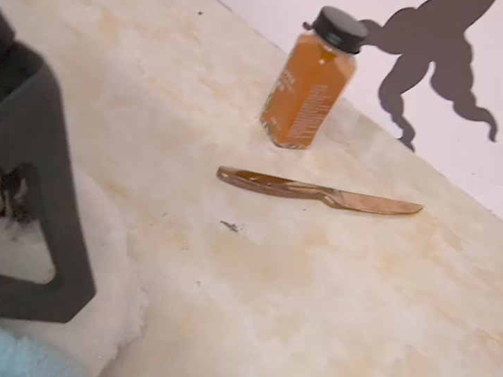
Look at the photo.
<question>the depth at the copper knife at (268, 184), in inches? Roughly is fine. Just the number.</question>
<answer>15</answer>
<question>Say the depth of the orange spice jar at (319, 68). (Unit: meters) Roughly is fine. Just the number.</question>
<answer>0.37</answer>
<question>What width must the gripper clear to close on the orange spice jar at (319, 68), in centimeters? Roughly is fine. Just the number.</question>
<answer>5</answer>
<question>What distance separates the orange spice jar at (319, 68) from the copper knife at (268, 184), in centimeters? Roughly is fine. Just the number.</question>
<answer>10</answer>
